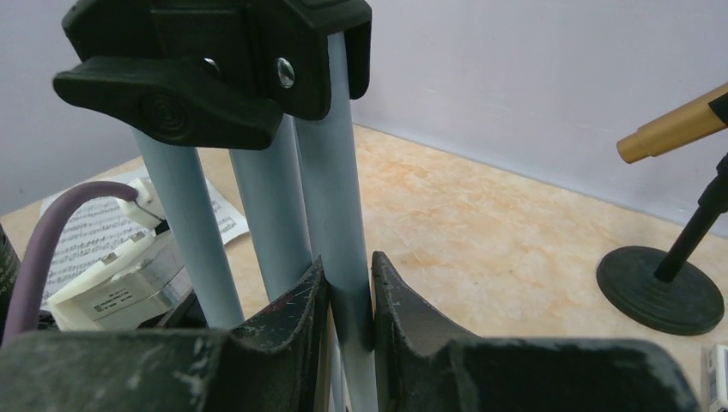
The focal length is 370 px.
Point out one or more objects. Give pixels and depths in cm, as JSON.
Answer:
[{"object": "black plastic clamp knob", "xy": [172, 107], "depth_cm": 8.2}]

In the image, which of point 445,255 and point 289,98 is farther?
point 445,255

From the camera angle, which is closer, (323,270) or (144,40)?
(144,40)

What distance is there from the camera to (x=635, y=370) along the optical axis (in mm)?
32

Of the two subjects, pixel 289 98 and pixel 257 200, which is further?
pixel 257 200

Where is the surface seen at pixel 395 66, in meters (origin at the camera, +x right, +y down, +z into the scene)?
(0.056, -0.256, 0.667)

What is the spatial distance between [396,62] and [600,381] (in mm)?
689

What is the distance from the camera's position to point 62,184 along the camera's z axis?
65.5cm

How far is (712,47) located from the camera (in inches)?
16.04

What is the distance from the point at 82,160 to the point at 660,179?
3.062 feet

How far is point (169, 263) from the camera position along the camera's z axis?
0.159 meters

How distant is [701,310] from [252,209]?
1.494 ft

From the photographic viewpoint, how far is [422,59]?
0.628 meters

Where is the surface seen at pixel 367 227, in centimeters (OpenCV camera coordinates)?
(0.5, 2.5, 50.5)

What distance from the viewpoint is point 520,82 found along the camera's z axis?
1.803 ft

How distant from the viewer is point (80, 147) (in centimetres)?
65.8

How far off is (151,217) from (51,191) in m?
0.660

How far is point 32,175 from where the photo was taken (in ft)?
2.025
